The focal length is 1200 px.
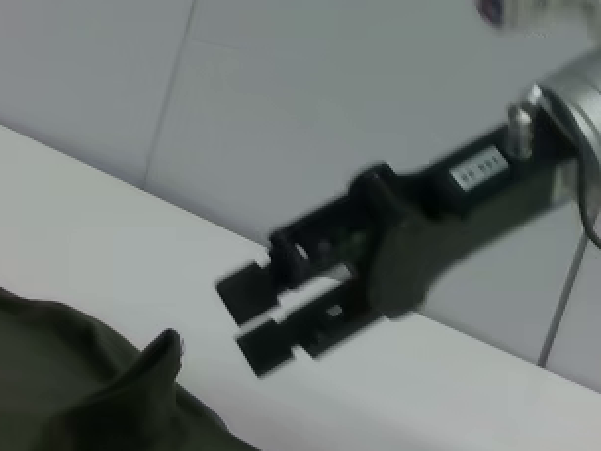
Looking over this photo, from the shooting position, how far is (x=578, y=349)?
89.0cm

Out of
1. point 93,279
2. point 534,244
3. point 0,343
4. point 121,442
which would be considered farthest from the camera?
point 534,244

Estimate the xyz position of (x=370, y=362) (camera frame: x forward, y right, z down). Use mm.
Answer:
(788, 45, 88)

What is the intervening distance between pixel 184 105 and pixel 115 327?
368 mm

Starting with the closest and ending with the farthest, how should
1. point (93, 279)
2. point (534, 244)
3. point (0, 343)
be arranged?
point (0, 343) < point (93, 279) < point (534, 244)

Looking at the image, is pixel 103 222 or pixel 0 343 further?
pixel 103 222

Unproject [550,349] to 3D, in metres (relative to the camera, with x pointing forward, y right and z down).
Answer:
(0.897, 0.180, 0.089)

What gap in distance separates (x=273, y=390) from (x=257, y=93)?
37.2 centimetres

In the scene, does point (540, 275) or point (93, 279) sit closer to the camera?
point (93, 279)

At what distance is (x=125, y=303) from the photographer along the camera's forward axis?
751mm

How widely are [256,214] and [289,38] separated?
150 mm

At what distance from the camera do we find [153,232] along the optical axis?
3.046ft

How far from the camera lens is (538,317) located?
90.1 centimetres

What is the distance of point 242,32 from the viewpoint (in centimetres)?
99.9

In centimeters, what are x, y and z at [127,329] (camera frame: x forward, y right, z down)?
(70.9, -10.2, 6.1)

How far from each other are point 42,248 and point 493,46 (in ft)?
1.190

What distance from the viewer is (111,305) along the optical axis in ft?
2.423

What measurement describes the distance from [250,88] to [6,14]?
271mm

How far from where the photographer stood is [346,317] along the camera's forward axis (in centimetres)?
54.2

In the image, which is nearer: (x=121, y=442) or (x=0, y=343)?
(x=121, y=442)

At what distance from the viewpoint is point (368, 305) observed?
1.759 feet

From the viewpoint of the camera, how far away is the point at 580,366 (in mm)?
889

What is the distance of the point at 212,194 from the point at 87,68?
0.172 metres
